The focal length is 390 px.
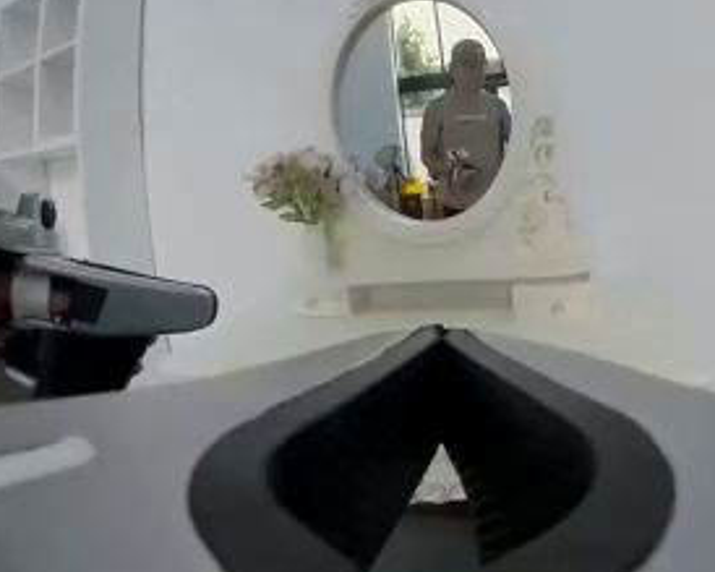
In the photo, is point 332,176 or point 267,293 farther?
point 267,293

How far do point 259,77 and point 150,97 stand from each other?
1.600ft

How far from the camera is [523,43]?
0.731 metres

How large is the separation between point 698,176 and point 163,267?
162.8 centimetres

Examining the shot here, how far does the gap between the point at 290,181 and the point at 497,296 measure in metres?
0.532

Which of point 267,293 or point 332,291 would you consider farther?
point 267,293

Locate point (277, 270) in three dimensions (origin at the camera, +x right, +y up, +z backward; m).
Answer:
(-0.227, 0.040, -1.171)

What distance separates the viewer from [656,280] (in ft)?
2.637

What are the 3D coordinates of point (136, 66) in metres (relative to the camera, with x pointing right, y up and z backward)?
(-0.826, 0.703, -1.213)

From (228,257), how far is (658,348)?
122.2 cm

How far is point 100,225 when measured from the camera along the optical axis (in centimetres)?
120.8

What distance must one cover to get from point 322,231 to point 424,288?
0.308 meters

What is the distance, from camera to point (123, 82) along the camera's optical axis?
1182 millimetres

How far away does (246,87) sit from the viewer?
105.9 centimetres

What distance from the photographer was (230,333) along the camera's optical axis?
1303 millimetres

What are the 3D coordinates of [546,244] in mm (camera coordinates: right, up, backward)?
(426, 77, -839)

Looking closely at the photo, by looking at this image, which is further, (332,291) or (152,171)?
(152,171)

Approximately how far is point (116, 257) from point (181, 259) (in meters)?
0.213

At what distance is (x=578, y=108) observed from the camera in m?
0.739

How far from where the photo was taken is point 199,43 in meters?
1.089

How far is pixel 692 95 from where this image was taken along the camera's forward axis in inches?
24.95
